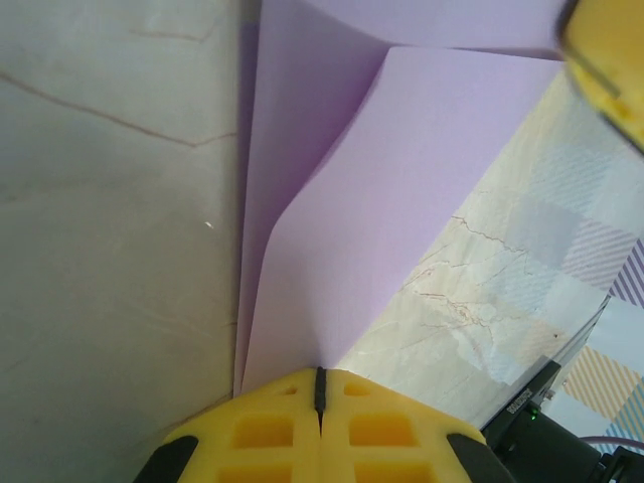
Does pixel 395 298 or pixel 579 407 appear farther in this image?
pixel 579 407

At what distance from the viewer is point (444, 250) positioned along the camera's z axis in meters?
0.113

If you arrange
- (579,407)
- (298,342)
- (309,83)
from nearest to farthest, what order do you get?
(309,83) < (298,342) < (579,407)

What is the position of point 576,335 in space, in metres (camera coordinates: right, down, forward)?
(0.302, 0.108, 0.455)

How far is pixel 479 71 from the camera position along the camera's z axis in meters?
0.086

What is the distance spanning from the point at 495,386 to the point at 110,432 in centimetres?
25.3

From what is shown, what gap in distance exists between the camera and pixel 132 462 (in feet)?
0.218

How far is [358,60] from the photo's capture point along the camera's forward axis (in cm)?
6.2

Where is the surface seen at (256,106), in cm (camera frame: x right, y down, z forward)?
(-0.8, -1.8, 5.3)

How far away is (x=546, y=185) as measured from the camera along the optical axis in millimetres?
149

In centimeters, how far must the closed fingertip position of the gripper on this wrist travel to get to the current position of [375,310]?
2.4

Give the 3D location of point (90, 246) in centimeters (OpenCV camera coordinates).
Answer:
(-2.7, 0.0, 4.7)

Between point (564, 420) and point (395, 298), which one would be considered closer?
point (395, 298)

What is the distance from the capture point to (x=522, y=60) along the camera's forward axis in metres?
0.095

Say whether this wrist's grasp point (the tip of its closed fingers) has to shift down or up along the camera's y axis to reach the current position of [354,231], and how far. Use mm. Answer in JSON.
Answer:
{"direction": "up", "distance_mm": 37}

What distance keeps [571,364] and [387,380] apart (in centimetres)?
54.5

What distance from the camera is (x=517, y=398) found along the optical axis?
1.105 ft

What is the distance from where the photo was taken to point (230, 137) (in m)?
0.053

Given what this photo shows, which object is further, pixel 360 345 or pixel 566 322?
pixel 566 322

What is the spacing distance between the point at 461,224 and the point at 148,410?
9.0 cm

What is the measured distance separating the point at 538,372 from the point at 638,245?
0.265m

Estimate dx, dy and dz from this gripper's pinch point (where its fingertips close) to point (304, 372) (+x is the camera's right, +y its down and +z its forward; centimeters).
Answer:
(-0.3, -0.7, -0.7)

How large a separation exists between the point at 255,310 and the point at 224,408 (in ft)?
0.062

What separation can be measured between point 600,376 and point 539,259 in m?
0.512

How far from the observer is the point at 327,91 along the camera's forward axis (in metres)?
0.060

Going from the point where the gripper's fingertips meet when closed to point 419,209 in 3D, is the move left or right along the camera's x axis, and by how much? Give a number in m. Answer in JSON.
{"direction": "right", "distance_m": 0.023}

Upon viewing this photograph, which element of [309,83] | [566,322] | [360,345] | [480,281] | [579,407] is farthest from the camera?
[579,407]
